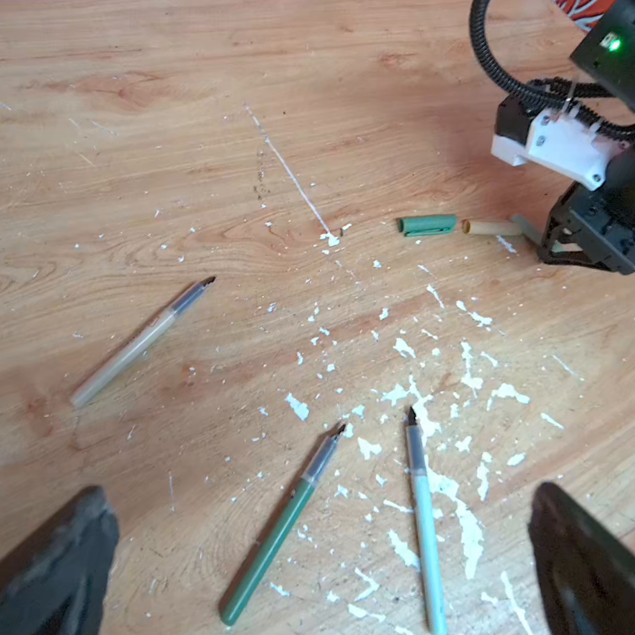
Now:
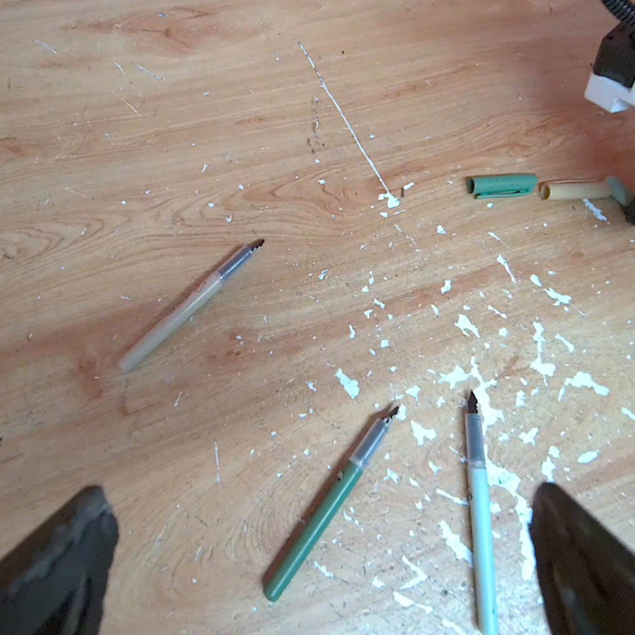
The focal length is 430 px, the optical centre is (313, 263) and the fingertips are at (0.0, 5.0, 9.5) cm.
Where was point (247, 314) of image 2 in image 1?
[200, 347]
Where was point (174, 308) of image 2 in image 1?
[127, 344]
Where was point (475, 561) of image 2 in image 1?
[423, 566]
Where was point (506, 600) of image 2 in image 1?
[452, 600]
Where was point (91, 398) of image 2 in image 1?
[40, 436]
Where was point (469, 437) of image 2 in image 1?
[412, 449]
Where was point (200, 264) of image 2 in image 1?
[154, 301]
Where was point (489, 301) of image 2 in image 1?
[422, 325]
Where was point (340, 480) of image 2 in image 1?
[293, 497]
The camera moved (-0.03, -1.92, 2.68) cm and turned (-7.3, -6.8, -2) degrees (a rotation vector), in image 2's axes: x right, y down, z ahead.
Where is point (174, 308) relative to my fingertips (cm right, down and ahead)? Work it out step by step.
In image 1: (127, 344)
Lens distortion: small, but non-square pixels can throw off triangulation
Depth ≈ 28.2 cm
Right of the camera ≈ -9.1 cm
Down from the camera ≈ 2.8 cm
Offset = (right, down, depth) - fingertips = (-9.1, 2.8, 28.2) - (0.0, 5.0, 9.5) = (-9.1, -2.2, 18.7) cm
Would closing now pinch that exact spot? no
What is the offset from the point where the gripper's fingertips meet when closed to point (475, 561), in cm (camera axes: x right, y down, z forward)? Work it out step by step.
In image 1: (423, 566)
Lens distortion: small
Without the rotation = (423, 566) rotated by (7.3, 6.8, 2) degrees = (459, 503)
Parallax in y = 503 - 561 = -58 px
Pixels from centre = 503 - 263 = 240 px
Depth = (focal length × move down - pixels from centre × move ahead) / parallax = (430 × (-1.92) - 240 × 2.68) / (-58) = (-825.6 - 643.2) / (-58) = -1468.8 / (-58) = 25.3 cm
Right of the camera ≈ 9.6 cm
Down from the camera ≈ 16.5 cm
Offset = (right, down, depth) - fingertips = (9.6, 16.5, 25.3) - (0.0, 5.0, 9.5) = (9.6, 11.5, 15.8) cm
Would closing now pinch that exact spot? no
